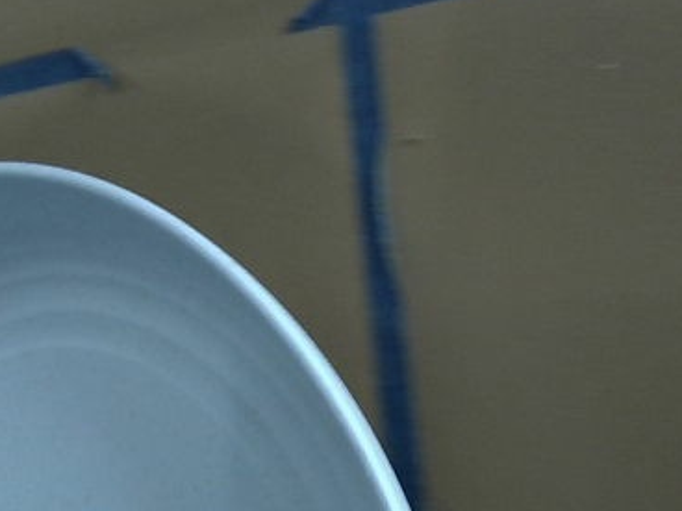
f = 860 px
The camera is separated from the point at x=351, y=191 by 22.1 cm.
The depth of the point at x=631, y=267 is 19.2 cm.
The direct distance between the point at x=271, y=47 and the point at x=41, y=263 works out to 8.1 cm.
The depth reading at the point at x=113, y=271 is 20.6 cm.
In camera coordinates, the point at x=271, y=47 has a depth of 23.0 cm.
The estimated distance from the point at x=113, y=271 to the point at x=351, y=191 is 6.2 cm.
